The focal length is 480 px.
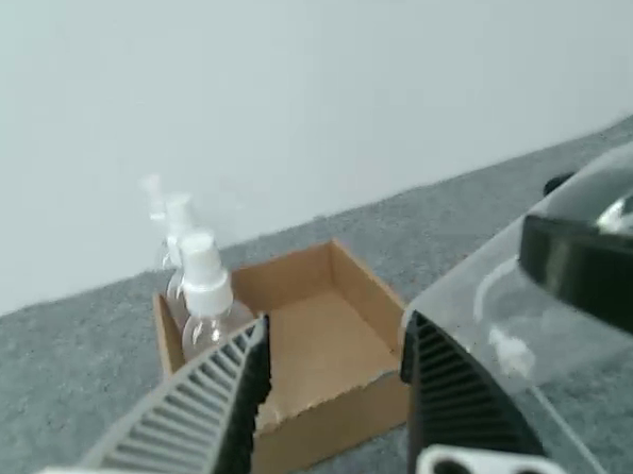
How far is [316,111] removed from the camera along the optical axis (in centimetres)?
53.9

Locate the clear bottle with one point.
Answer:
(513, 343)

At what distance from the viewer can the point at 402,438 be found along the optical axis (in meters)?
0.300

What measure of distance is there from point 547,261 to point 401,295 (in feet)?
1.121

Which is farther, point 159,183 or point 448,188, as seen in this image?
point 448,188

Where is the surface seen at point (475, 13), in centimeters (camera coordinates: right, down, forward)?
(18.5, -26.2, 56.7)

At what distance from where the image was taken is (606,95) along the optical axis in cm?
70.9

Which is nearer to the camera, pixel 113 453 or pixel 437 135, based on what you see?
pixel 113 453

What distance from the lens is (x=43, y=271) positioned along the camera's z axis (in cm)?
49.8

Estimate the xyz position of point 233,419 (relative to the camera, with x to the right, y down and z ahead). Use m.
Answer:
(-0.016, 0.035, 0.091)

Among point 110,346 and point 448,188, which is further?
point 448,188

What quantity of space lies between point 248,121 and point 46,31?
19.4 centimetres

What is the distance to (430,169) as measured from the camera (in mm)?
638

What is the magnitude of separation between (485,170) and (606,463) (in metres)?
0.458

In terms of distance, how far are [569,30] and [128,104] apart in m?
0.559

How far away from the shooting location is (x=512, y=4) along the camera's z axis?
0.583 meters

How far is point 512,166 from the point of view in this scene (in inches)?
26.31

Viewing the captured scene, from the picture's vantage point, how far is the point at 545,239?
0.102 m
